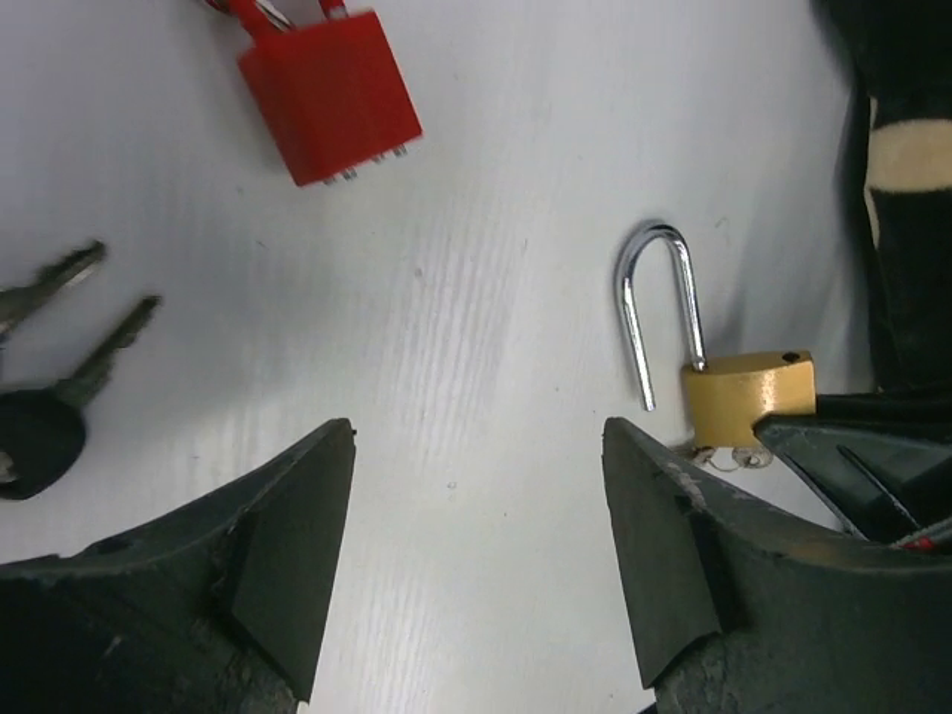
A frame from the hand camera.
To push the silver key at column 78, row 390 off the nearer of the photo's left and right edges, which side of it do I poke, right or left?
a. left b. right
b
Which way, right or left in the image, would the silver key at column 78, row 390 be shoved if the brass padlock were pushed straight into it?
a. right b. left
b
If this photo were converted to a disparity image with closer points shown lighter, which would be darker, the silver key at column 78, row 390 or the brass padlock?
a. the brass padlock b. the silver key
a
